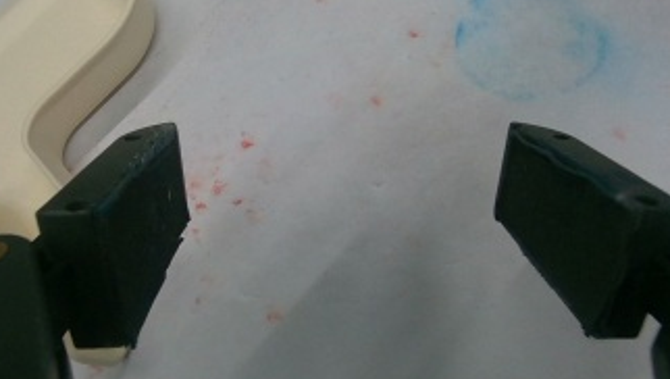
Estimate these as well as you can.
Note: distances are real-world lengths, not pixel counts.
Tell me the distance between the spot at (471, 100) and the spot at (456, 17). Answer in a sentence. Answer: The straight-line distance between the spot at (471, 100) and the spot at (456, 17) is 3.4 centimeters.
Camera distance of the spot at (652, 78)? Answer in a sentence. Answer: Measured from the camera, the spot at (652, 78) is 13.3 centimeters away.
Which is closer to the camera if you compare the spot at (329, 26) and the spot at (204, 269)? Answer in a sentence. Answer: Of the spot at (329, 26) and the spot at (204, 269), nearest the camera position is the spot at (204, 269).
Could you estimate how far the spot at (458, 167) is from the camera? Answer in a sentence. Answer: The spot at (458, 167) sits 13.4 centimeters from the camera.
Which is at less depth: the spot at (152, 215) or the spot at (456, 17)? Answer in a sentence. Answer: Of the spot at (152, 215) and the spot at (456, 17), the lower depth value goes to the spot at (152, 215).
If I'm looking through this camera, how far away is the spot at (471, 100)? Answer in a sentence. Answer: Seen from the camera, the spot at (471, 100) lies at a depth of 14.2 centimeters.
